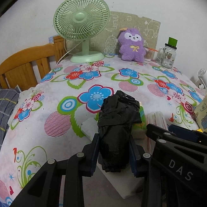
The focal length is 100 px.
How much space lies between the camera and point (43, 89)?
0.256 m

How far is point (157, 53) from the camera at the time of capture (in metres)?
0.512

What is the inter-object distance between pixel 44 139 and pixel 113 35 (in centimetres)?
59.6

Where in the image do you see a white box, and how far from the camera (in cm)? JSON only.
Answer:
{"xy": [124, 182], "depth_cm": 8.7}

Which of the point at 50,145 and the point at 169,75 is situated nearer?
the point at 50,145

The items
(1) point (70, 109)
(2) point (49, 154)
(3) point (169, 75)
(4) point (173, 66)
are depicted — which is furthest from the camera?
(4) point (173, 66)

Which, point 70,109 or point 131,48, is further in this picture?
point 131,48

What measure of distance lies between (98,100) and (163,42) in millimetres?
624

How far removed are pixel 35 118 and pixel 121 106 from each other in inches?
7.24

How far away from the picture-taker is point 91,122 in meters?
0.150

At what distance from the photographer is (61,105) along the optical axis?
8.10 inches

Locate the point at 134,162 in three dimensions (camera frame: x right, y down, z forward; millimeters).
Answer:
(25, 48, 68)

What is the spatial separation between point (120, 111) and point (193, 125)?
0.683 ft

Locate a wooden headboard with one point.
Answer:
(24, 66)

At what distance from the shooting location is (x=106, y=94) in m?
0.233

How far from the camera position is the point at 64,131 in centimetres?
15.8

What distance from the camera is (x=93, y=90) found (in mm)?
247

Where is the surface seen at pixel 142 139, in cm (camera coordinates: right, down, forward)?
(5.4, 5.1, 12.4)

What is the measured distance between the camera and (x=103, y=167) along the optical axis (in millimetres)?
96
